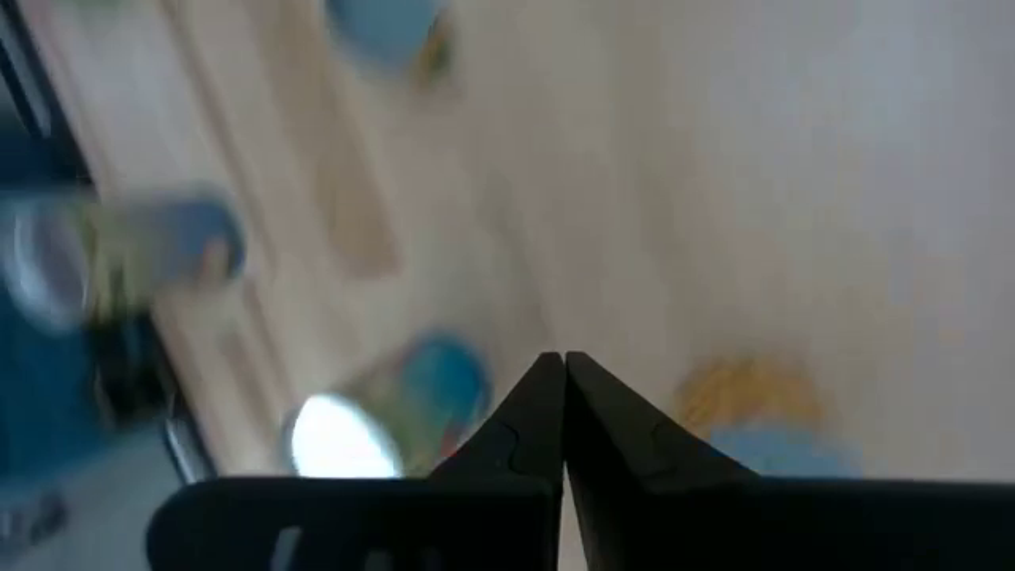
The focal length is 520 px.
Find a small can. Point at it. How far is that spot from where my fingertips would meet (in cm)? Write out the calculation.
Where the fingertips would meet: pixel (563, 377), depth ≈ 10.9 cm
Small can: pixel (92, 254), depth ≈ 25.9 cm
Ahead = object depth − fingertip depth = 25.9 − 10.9 = 15.0 cm
Right of the fingertips ≈ -22.5 cm
Down from the fingertips ≈ -3.6 cm
Distance = √(ahead² + right² + down²) = √(15.0² + (-22.5)² + (-3.6)²) = 27.3 cm
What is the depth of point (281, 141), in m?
0.317
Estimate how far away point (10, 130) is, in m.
0.374
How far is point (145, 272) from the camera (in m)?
0.284
